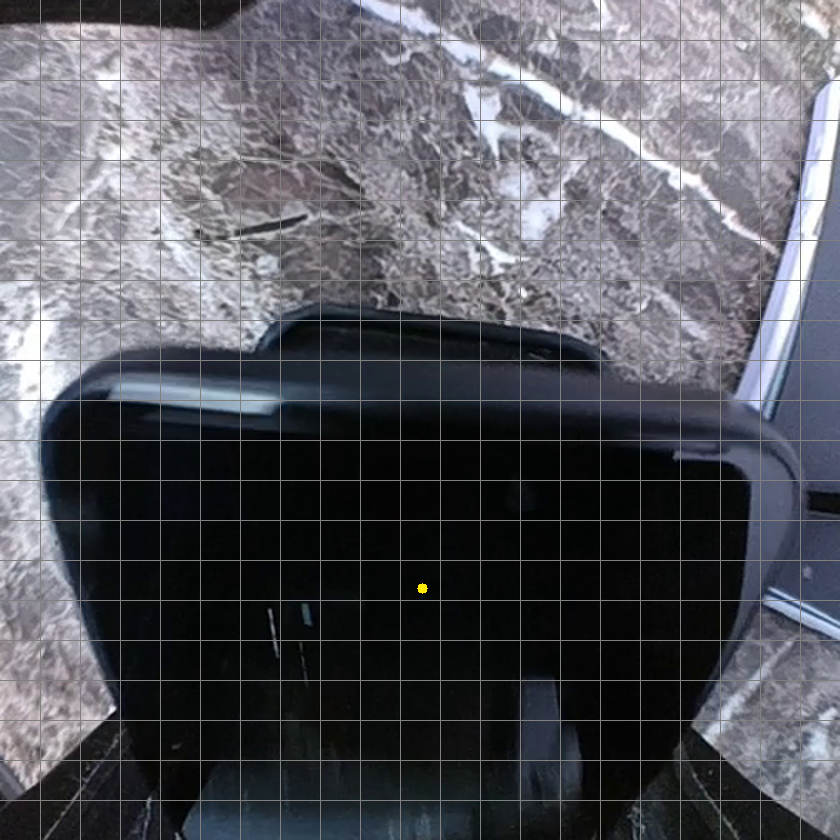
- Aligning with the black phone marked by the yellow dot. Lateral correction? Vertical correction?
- Move 0.003 m right and 0.049 m up.
